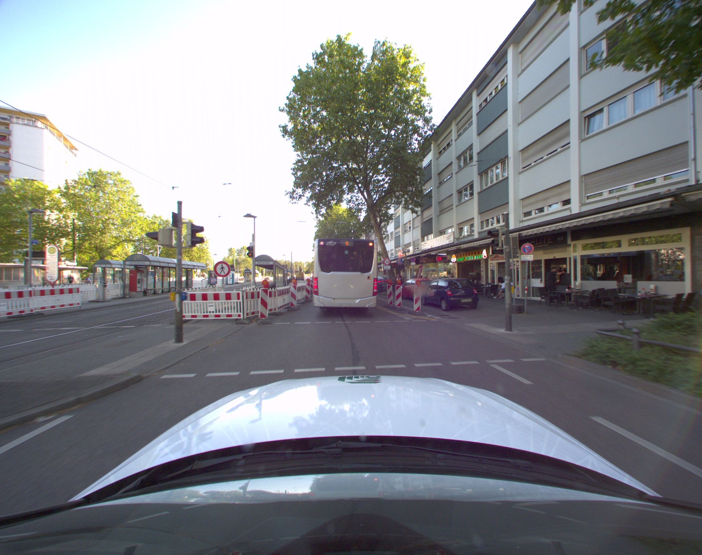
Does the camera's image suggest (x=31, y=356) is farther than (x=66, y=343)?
No

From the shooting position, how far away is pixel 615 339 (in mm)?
4484

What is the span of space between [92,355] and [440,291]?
11819 millimetres

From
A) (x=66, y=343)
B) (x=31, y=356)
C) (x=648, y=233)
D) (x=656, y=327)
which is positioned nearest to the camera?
(x=656, y=327)

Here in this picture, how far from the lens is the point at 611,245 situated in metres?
11.0

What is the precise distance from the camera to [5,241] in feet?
148

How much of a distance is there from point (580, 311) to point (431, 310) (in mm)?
5676

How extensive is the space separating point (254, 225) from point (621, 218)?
15373mm

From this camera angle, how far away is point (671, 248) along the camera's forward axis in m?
9.31

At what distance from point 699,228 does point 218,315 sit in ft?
52.4

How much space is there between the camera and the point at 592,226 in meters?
11.2

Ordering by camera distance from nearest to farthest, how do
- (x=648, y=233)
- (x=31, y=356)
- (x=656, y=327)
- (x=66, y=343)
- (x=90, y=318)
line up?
(x=656, y=327), (x=31, y=356), (x=66, y=343), (x=648, y=233), (x=90, y=318)

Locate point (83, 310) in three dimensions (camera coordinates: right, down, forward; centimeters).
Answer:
(-1288, 161, 1240)

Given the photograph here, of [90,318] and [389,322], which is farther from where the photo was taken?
[90,318]

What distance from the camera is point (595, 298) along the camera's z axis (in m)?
10.7

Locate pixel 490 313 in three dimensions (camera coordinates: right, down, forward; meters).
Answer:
(5.54, 1.53, 10.78)

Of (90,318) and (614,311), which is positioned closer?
(614,311)

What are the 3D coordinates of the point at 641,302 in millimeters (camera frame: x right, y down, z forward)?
(10865, 991, 9987)

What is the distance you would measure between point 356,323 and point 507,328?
4.57 m

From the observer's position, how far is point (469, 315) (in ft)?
34.4

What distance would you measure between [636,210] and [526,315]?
14.5 feet

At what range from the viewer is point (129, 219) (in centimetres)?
4397

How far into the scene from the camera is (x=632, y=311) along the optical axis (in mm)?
9839
